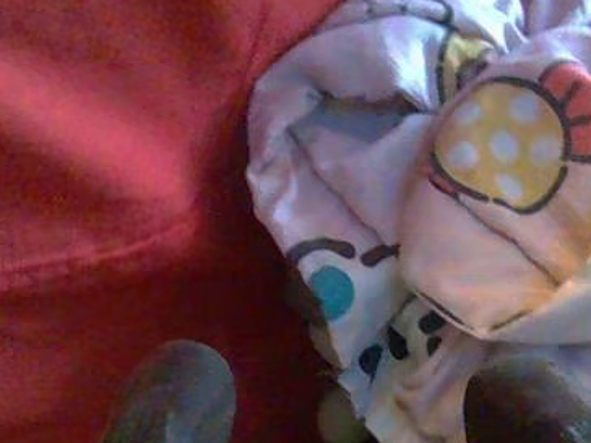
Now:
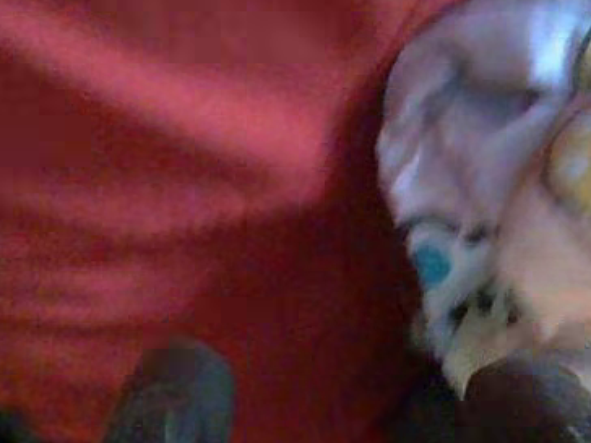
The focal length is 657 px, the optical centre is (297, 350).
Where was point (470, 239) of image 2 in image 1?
[367, 262]
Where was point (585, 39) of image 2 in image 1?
[440, 51]
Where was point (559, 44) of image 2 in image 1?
[418, 54]
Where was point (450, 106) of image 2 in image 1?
[317, 133]
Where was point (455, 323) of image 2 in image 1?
[371, 371]
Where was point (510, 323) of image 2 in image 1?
[434, 349]
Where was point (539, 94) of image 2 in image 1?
[409, 102]
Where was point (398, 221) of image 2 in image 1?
[286, 247]
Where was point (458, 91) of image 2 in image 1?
[323, 117]
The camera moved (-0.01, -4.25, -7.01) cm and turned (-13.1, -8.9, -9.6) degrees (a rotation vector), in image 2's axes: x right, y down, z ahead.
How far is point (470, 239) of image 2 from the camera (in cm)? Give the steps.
Same point in image 1: (367, 262)
Lens distortion: small
With the camera's turn undone = (367, 262) rotated by (13.1, 8.9, 9.6) degrees = (509, 120)
Shift in y = 120 - 239 = -119 px
Pixels from centre = 120 - 350 = -230 px
Depth = (focal length * move down - pixels from centre * move ahead) / shift = (657 * (-4.25) - (-230) * (-7.01)) / (-119) = (-2792.25 - 1612.3) / (-119) = -4404.55 / (-119) = 37.0 cm
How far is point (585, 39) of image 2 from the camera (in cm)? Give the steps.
Same point in image 1: (440, 51)
Lens distortion: small
With the camera's turn undone = (440, 51) rotated by (13.1, 8.9, 9.6) degrees = (656, -135)
Shift in y = -135 - 39 = -174 px
Pixels from centre = -135 - 350 = -485 px
Depth = (focal length * move down - pixels from centre * move ahead) / shift = (657 * (-4.25) - (-485) * (-7.01)) / (-174) = (-2792.25 - 3399.85) / (-174) = -6192.1 / (-174) = 35.6 cm
